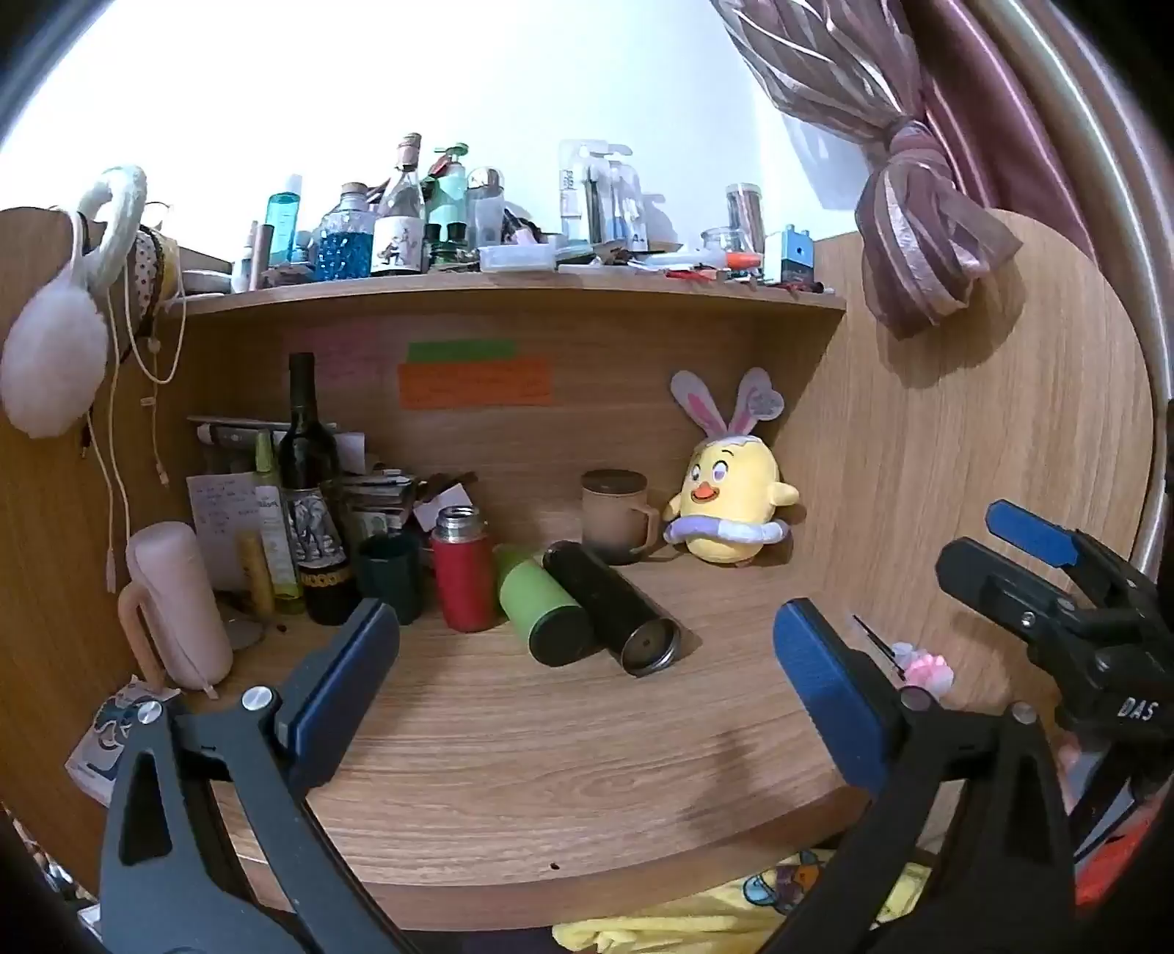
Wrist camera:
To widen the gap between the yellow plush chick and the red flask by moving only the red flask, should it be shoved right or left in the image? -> Left.
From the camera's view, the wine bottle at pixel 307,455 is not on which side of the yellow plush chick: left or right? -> Right.
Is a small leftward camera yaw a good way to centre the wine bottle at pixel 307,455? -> Yes.
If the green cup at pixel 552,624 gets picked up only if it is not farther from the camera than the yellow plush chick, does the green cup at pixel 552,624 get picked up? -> Yes.
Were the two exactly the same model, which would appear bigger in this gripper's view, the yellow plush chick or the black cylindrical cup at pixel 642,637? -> The black cylindrical cup.
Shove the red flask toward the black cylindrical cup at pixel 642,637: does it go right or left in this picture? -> Right.
